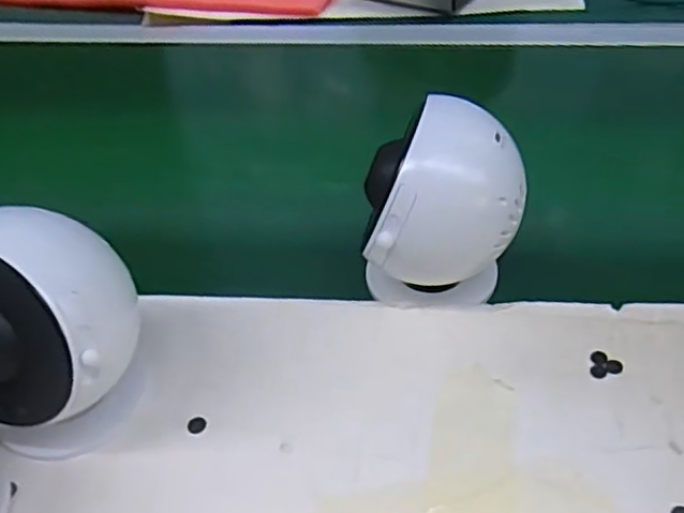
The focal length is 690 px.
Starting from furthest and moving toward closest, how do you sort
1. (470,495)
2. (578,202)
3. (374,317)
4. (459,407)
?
(578,202) → (374,317) → (459,407) → (470,495)

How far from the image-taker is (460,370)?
0.387m

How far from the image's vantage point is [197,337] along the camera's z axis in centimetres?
42.4

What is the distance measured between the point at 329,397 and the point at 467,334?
91mm

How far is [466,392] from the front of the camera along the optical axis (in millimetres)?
378

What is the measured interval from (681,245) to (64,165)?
3.909ft

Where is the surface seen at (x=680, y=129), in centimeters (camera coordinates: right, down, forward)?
(55.7, -20.5, 111.4)

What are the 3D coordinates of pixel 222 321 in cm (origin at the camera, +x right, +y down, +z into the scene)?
(-7.3, 4.3, 43.1)

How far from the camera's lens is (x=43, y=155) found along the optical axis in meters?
1.478

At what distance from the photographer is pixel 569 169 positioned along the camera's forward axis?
1222mm

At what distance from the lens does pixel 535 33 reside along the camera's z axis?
0.777 metres

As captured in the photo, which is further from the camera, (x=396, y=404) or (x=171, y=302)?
(x=171, y=302)

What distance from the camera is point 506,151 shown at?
1.240ft

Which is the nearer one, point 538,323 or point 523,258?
point 538,323

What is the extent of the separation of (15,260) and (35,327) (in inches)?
1.22

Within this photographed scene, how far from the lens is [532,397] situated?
1.221 ft

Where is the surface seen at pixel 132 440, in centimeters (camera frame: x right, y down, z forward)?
(-11.4, 10.3, 37.7)

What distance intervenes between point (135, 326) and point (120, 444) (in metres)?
0.068

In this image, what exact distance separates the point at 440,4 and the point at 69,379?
588 mm

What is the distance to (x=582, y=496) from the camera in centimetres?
32.8

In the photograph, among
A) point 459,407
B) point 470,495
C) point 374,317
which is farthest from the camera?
point 374,317

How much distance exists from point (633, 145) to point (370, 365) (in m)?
0.943
